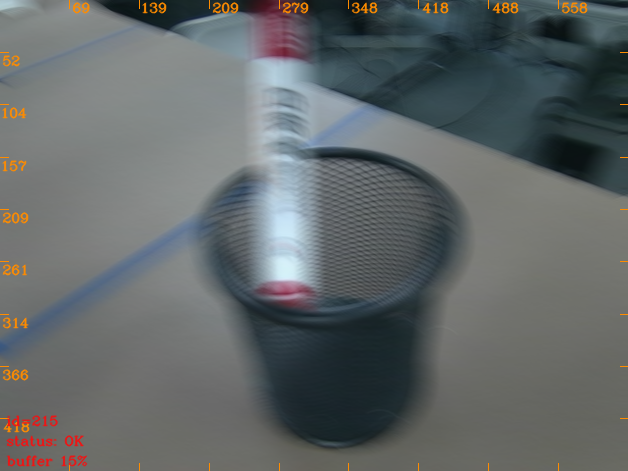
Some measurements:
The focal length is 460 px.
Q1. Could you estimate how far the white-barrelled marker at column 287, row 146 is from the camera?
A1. It's 118 millimetres away.

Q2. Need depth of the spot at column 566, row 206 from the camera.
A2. Approximately 322 millimetres.

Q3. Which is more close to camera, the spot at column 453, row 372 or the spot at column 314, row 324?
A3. That would be the spot at column 314, row 324.

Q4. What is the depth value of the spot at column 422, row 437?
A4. Close to 211 millimetres.

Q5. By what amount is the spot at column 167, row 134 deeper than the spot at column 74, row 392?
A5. Close to 195 millimetres.

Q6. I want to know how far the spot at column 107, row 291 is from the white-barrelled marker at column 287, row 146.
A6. Estimated: 224 millimetres.

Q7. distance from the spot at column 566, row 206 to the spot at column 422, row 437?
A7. Approximately 205 millimetres.

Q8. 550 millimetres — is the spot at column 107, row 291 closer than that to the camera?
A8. Yes

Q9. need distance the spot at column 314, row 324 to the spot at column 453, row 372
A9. That's roughly 131 millimetres.

